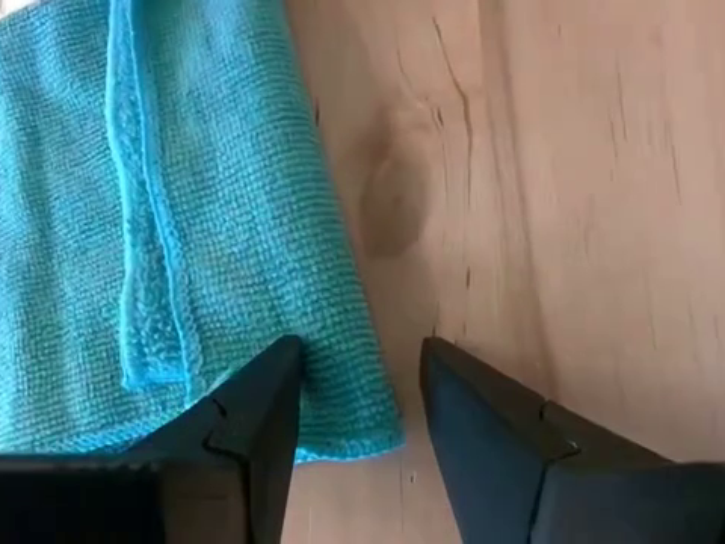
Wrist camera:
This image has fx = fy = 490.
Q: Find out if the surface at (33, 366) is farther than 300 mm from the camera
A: No
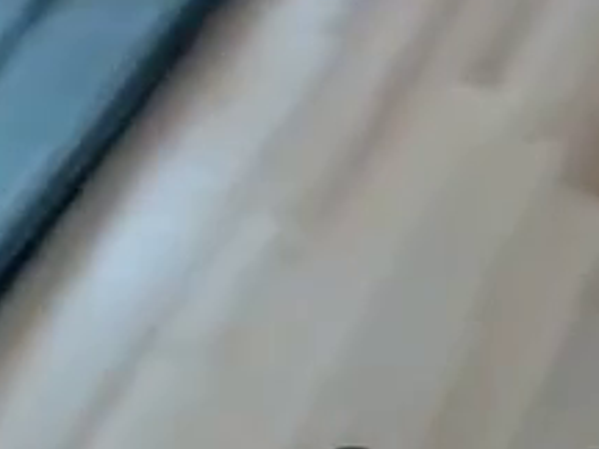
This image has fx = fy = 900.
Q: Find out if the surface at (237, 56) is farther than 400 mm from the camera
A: Yes
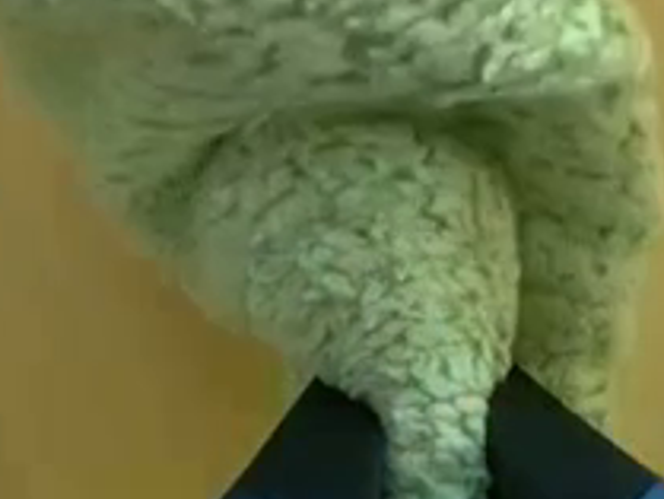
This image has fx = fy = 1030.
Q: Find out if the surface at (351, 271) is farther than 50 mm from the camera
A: Yes
